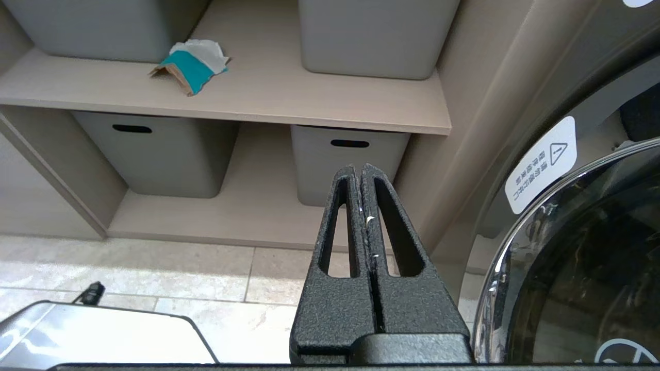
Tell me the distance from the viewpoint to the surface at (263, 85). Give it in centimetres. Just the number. 58.3
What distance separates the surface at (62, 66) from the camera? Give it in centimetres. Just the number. 56.9
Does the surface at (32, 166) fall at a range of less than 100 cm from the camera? Yes
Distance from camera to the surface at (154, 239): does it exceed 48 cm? Yes
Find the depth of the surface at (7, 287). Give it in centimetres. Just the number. 78.4
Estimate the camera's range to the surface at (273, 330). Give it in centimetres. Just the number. 75.6
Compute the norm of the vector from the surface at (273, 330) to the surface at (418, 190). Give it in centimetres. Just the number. 45.8
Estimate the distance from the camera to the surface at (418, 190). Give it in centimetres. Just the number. 73.0
